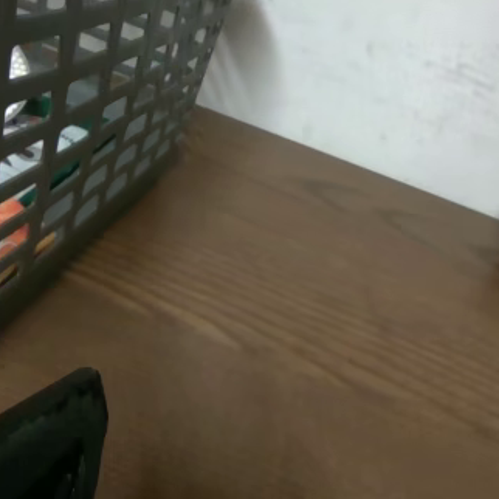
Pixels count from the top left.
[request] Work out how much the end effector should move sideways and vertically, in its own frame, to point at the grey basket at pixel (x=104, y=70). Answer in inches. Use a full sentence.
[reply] In the tool frame, pointing the fingers straight at the grey basket at pixel (x=104, y=70) calls for a shift of 4.0 inches to the left and 1.1 inches up.
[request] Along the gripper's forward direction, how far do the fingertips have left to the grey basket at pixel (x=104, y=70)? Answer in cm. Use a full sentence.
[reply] Projected onto the approach axis, the distance from the fingertips to the grey basket at pixel (x=104, y=70) comes to 18.7 centimetres.
